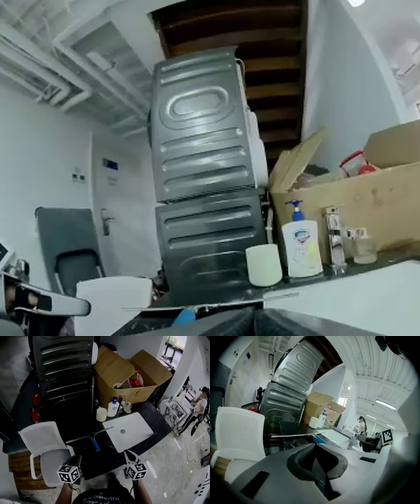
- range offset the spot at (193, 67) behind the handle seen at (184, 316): 0.810 meters.
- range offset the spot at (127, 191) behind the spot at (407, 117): 2.290 meters.
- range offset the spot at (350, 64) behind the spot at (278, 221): 0.322 meters.
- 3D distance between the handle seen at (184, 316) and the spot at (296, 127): 2.347 meters.
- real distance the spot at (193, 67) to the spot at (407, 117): 1.231 meters.
